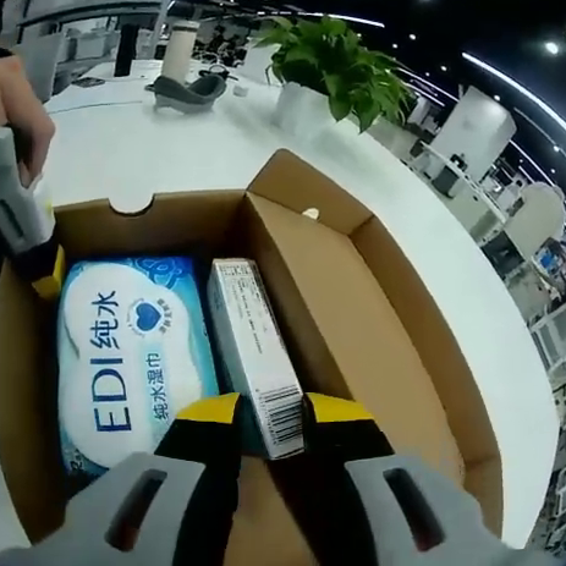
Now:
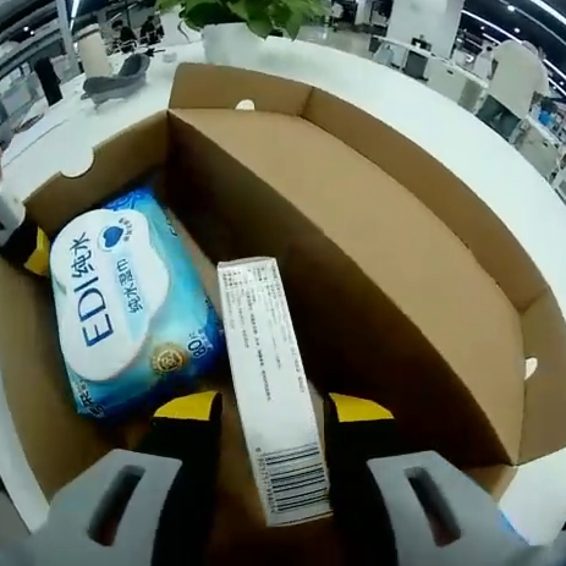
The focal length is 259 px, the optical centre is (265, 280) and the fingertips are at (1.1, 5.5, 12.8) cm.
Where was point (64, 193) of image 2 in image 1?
[103, 225]
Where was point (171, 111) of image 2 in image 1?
[248, 195]
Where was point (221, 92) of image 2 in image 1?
[298, 193]
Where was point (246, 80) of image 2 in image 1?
[323, 189]
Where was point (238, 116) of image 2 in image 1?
[300, 221]
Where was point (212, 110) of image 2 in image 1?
[281, 207]
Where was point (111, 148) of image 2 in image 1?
[174, 205]
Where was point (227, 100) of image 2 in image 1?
[299, 204]
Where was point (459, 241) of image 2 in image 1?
[439, 403]
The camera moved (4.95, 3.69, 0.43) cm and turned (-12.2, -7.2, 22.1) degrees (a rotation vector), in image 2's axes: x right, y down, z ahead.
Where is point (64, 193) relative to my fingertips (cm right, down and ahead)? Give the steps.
Same point in image 1: (103, 225)
Lens distortion: too large to triangulate
Depth by eye ≈ 13.4 cm
Right of the camera ≈ -14.3 cm
Down from the camera ≈ -6.1 cm
From the fingertips = (right, down, depth) - fingertips = (-14.3, -6.1, 13.4) - (1.1, 5.5, 12.8) = (-15.4, -11.6, 0.6) cm
If I closed now, would that point be between the fingertips? no
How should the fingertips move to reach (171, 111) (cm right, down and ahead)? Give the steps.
Same point in image 1: (248, 195)
Lens distortion: too large to triangulate
Depth by eye ≈ 14.5 cm
Right of the camera ≈ -6.6 cm
Down from the camera ≈ -11.9 cm
From the fingertips = (right, down, depth) - fingertips = (-6.6, -11.9, 14.5) - (1.1, 5.5, 12.8) = (-7.7, -17.4, 1.7) cm
If I closed now, would that point be between the fingertips? no
